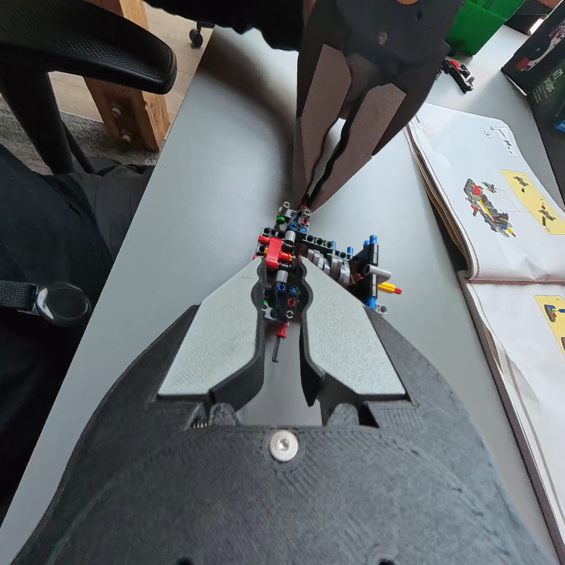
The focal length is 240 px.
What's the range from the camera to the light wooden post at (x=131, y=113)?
Approximately 83.8 centimeters.
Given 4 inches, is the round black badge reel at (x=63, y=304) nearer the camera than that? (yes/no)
No.
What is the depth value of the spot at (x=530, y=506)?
Approximately 16.3 centimeters.
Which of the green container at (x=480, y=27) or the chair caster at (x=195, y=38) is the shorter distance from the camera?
The green container.
